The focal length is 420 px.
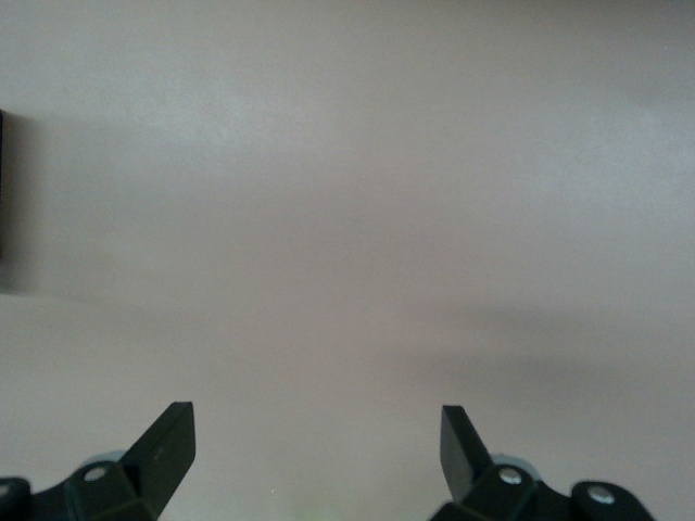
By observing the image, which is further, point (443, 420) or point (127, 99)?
point (127, 99)

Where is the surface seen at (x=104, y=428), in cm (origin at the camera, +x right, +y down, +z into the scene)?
(-36.9, 25.0, 62.6)

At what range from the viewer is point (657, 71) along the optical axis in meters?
0.522

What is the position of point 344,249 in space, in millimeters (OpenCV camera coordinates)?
(-7, -18, 571)

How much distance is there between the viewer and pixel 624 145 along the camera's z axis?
537mm

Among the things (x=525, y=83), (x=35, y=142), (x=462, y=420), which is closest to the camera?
(x=462, y=420)

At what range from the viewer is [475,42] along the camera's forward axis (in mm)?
526

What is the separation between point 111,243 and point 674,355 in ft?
2.619

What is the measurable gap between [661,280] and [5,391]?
0.952 m

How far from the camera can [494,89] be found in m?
0.533

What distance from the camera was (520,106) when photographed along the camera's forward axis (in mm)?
535

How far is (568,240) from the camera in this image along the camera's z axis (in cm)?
55.8

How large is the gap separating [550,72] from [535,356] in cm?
37.7

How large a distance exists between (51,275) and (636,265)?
31.96 inches

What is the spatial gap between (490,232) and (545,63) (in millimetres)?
223

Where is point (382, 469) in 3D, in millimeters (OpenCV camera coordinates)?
(48, 307, 618)

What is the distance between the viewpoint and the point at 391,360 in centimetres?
59.2

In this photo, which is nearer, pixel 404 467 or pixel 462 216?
pixel 462 216

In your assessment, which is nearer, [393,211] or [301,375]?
[393,211]

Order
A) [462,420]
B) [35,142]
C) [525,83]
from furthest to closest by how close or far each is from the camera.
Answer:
1. [35,142]
2. [525,83]
3. [462,420]

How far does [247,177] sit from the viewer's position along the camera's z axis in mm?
562

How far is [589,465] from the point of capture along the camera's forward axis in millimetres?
604

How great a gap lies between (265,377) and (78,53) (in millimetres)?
501
